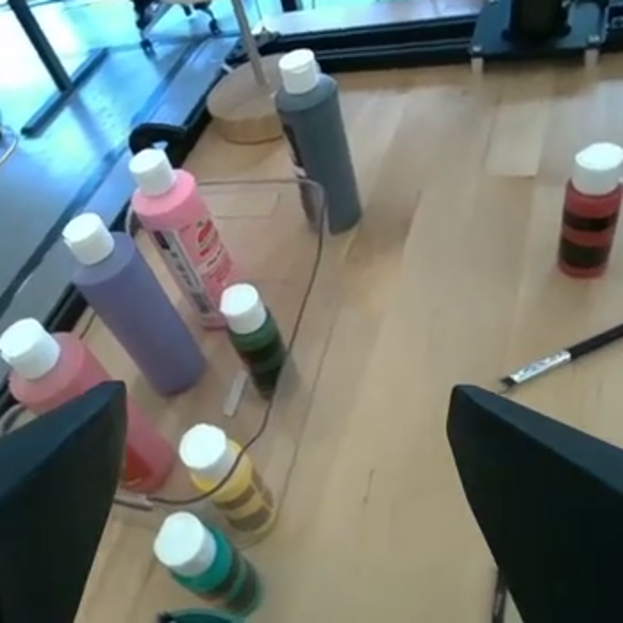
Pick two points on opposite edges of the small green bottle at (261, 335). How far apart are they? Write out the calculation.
True size ≈ 3.1 cm
Edges: (236, 348), (278, 328)
Size in pixels = √((278 - 236)² + (348 - 328)²) = 47 px
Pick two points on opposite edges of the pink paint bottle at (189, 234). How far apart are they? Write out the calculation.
True size ≈ 4.5 cm
Edges: (159, 250), (213, 223)
Size in pixels = √((213 - 159)² + (250 - 223)²) = 60 px
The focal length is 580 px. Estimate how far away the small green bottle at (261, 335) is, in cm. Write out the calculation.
Distance = focal length × true size / size in pixels = 580 × 3.1 / 47 = 38.3 cm
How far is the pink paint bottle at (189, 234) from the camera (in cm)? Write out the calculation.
Distance = focal length × true size / size in pixels = 580 × 4.5 / 60 = 43.5 cm
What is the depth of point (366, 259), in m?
0.50
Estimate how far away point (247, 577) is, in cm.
33.4
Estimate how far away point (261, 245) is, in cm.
55.6
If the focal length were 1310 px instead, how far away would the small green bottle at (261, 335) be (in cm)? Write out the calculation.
Distance = focal length × true size / size in pixels = 1310 × 3.1 / 47 = 86.4 cm
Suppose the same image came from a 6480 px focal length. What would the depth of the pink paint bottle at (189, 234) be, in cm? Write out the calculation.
Distance = focal length × true size / size in pixels = 6480 × 4.5 / 60 = 486.0 cm
